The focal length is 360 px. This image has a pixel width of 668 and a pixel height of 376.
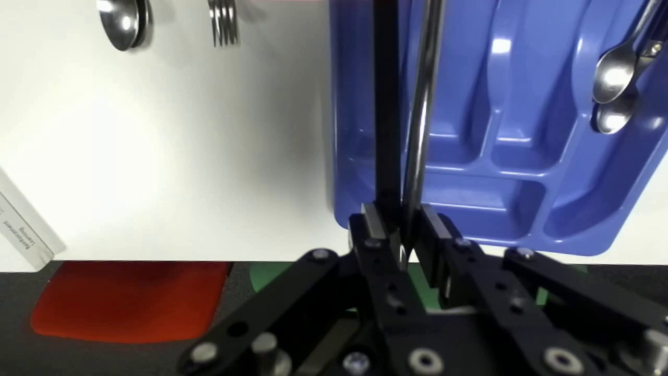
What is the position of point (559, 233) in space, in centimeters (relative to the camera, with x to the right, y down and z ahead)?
(24.3, 4.9, 37.6)

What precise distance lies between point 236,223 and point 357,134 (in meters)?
0.235

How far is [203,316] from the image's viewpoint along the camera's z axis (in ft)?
2.219

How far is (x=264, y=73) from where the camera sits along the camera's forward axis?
14.51 inches

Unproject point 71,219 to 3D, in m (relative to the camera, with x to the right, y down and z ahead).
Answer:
(-0.404, 0.051, 0.563)

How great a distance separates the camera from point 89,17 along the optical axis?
364 mm

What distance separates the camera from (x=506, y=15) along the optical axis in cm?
29.5

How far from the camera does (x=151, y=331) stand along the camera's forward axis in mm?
684

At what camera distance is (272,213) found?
1.585ft

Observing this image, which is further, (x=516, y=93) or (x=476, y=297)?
(x=516, y=93)

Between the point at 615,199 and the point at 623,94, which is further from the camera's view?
the point at 615,199

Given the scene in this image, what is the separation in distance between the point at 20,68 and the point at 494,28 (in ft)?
1.669

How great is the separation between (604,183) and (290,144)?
1.086 ft

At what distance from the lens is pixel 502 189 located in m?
0.394

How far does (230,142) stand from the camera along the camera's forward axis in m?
0.426

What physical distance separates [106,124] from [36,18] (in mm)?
123

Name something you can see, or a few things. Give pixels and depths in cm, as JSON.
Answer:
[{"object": "blue tray", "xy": [469, 193], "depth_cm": 40.4}]

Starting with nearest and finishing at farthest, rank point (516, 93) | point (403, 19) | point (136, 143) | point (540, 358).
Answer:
point (540, 358)
point (403, 19)
point (516, 93)
point (136, 143)
